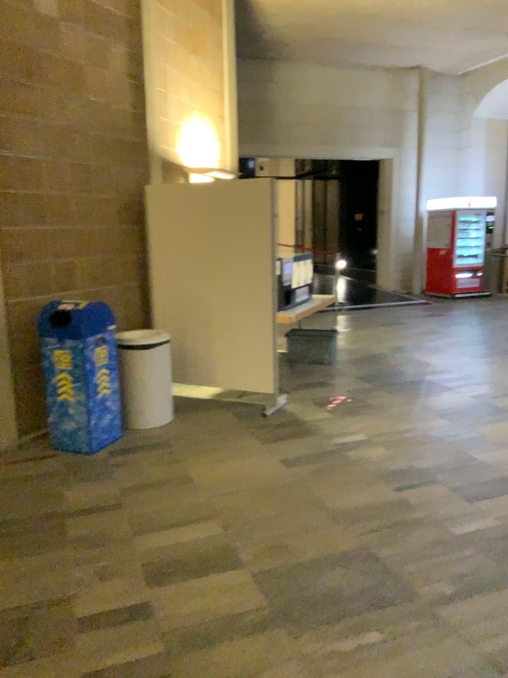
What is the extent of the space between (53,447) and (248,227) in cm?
227

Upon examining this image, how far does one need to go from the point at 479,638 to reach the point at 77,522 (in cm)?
203

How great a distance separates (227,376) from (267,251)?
1.12 meters

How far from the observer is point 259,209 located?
4.63 meters

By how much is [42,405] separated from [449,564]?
9.42ft

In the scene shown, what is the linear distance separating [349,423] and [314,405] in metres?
0.52

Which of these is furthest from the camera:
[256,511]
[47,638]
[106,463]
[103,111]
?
[103,111]

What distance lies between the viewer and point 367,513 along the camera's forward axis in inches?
121

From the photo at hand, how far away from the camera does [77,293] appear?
4551 mm

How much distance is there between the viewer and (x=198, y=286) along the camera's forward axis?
16.1ft

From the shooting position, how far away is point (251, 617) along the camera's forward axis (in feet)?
7.46

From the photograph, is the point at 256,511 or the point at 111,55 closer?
the point at 256,511

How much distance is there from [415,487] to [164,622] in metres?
1.74

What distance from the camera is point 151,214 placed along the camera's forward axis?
16.2 feet

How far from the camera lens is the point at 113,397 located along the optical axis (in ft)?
13.6

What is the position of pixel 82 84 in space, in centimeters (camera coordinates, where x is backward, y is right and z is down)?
(-442, -133, -192)

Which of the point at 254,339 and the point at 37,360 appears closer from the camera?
the point at 37,360

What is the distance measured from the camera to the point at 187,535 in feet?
9.52

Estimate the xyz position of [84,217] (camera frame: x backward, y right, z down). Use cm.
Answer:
(-456, -135, -92)

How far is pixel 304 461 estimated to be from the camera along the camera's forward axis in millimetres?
3793

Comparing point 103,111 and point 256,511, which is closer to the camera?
point 256,511

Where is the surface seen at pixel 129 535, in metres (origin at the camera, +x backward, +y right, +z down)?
(-2.90, -0.63, 1.04)

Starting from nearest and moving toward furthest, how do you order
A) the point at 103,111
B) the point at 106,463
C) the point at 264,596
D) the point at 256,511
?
the point at 264,596 → the point at 256,511 → the point at 106,463 → the point at 103,111
